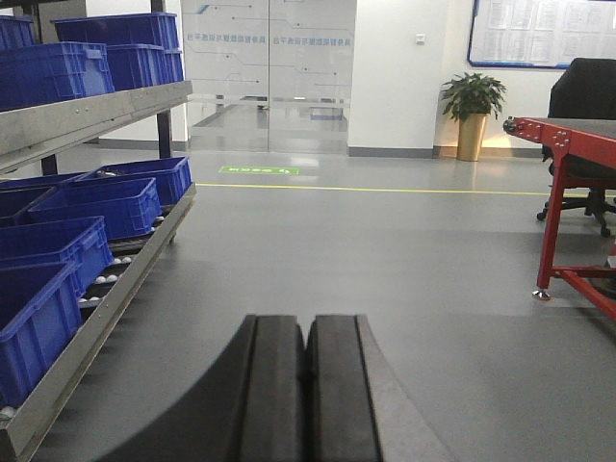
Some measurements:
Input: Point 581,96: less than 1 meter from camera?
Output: Nope
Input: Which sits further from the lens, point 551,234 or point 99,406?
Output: Farther: point 551,234
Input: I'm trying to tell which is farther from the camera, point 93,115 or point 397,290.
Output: Looks like point 397,290.
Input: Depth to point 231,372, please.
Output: 0.09 meters or so.
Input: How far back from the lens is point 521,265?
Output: It's roughly 2.49 meters from the lens.
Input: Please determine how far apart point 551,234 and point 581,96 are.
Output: The distance is about 1.65 meters.
